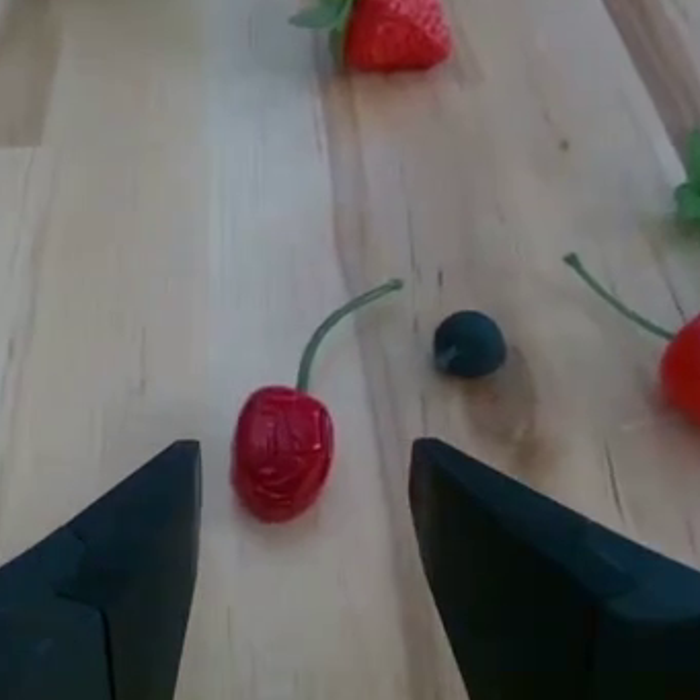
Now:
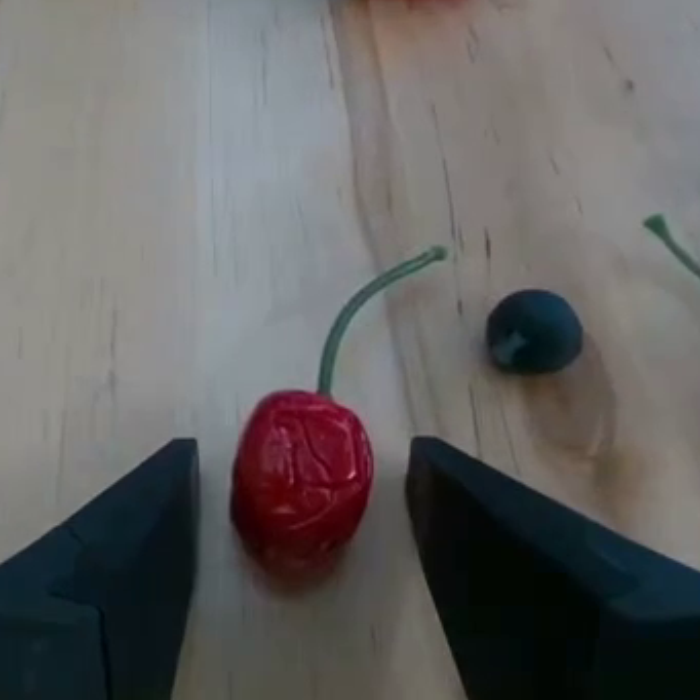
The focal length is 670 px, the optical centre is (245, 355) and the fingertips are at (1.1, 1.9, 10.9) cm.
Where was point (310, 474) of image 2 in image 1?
[286, 446]
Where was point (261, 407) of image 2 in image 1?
[251, 398]
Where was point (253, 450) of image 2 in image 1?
[245, 430]
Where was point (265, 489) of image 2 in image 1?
[253, 458]
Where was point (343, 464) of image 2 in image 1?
[312, 438]
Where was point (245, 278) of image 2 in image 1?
[244, 302]
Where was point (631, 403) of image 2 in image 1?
[548, 400]
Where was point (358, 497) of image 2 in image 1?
[324, 462]
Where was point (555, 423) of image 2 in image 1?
[486, 415]
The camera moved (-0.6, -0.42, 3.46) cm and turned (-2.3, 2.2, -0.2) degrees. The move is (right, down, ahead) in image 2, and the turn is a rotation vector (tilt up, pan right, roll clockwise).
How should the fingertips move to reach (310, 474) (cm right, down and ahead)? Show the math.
In image 1: (286, 446)
Lens distortion: small
Corrected for the turn = (286, 446) rotated by (2.3, -2.2, 0.2) degrees = (260, 419)
Disparity in y = 419 - 474 = -55 px
Pixels from centre = 419 - 355 = 64 px
Depth = (focal length × move down - pixels from centre × move ahead) / disparity = (670 × (-0.42) - 64 × 3.46) / (-55) = (-281.4 - 221.44) / (-55) = -502.84 / (-55) = 9.1 cm
Right of the camera = (x - centre x) × depth / focal length = (310 - 245) × 9.1 / 670 = 0.9 cm
Down from the camera = (y - centre y) × depth / focal length = (474 - 355) × 9.1 / 670 = 1.6 cm
Offset = (right, down, depth) - fingertips = (0.9, 1.6, 9.1) - (1.1, 1.9, 10.9) = (-0.2, -0.3, -1.8) cm
Between the fingers? yes
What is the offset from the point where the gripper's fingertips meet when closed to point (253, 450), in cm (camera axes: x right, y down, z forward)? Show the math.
In image 1: (245, 430)
Lens distortion: small
Corrected for the turn = (245, 430) rotated by (2.3, -2.2, 0.2) degrees = (219, 403)
Disparity in y = 403 - 450 = -47 px
Pixels from centre = 403 - 355 = 48 px
Depth = (focal length × move down - pixels from centre × move ahead) / disparity = (670 × (-0.42) - 48 × 3.46) / (-47) = (-281.4 - 166.08) / (-47) = -447.48 / (-47) = 9.5 cm
Right of the camera = (x - centre x) × depth / focal length = (253 - 245) × 9.5 / 670 = 0.1 cm
Down from the camera = (y - centre y) × depth / focal length = (450 - 355) × 9.5 / 670 = 1.3 cm
Offset = (right, down, depth) - fingertips = (0.1, 1.3, 9.5) - (1.1, 1.9, 10.9) = (-1.0, -0.6, -1.4) cm
Between the fingers? yes
